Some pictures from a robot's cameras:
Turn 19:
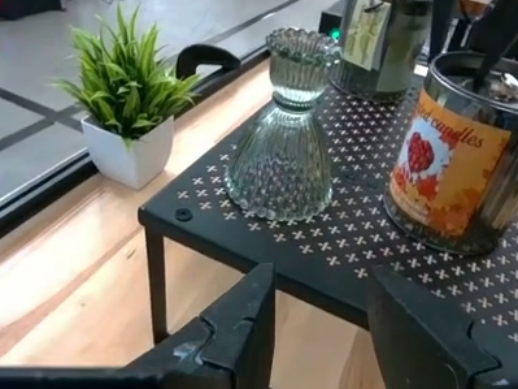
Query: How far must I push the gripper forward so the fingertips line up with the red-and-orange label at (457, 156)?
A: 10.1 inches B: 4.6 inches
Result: B
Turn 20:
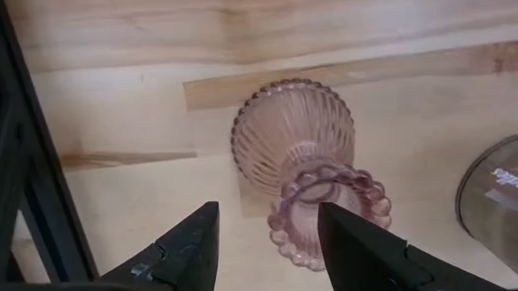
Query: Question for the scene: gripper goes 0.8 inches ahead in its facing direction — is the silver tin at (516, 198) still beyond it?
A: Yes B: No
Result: A
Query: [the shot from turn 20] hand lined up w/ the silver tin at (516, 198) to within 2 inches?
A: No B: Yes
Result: A
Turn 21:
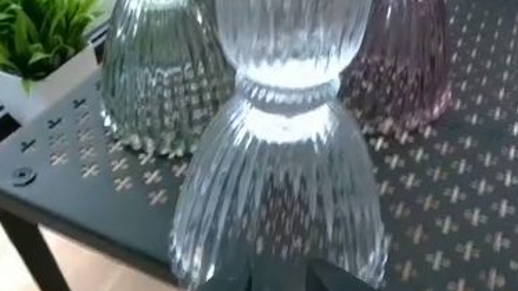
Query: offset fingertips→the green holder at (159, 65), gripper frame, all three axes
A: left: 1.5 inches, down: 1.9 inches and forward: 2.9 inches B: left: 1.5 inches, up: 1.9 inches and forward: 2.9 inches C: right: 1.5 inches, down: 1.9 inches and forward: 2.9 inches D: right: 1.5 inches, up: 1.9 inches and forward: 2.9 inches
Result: B
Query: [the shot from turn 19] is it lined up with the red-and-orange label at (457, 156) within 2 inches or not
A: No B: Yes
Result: A
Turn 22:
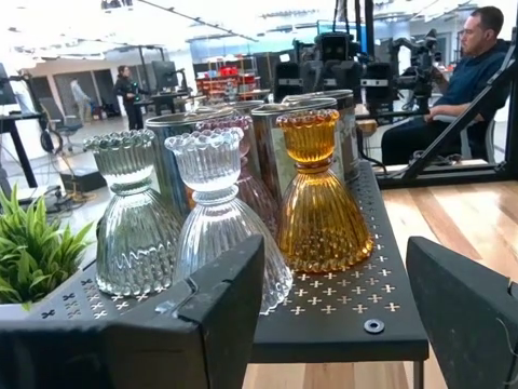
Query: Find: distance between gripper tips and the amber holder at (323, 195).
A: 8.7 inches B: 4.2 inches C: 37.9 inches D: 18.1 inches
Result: B
